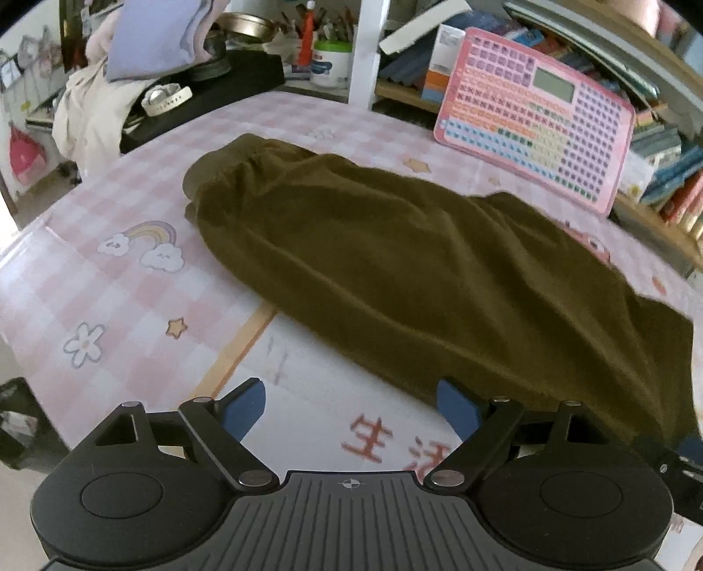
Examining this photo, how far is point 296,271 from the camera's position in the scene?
0.207 metres

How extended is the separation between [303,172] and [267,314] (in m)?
0.116

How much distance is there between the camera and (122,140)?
37.2cm

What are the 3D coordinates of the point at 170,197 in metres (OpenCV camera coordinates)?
(-0.185, -0.108, 0.286)

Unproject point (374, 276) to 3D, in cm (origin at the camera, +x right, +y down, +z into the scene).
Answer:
(1.4, -1.8, 21.8)

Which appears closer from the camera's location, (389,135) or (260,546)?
(260,546)

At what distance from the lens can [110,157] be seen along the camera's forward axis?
14.59 inches

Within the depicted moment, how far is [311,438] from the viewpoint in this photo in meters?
0.169

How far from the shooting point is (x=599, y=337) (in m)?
0.225

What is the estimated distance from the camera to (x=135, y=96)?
1.230 feet

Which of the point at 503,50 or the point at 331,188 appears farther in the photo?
the point at 503,50

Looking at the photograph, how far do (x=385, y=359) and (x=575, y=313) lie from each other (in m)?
0.181

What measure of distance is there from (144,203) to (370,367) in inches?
10.94

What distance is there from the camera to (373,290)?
0.212 meters

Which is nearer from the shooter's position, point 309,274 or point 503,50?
point 309,274

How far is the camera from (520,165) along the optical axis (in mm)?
418

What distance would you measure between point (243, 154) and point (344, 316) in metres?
0.166

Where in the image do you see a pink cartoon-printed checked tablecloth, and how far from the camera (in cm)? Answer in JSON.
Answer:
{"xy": [132, 281], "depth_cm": 21.6}
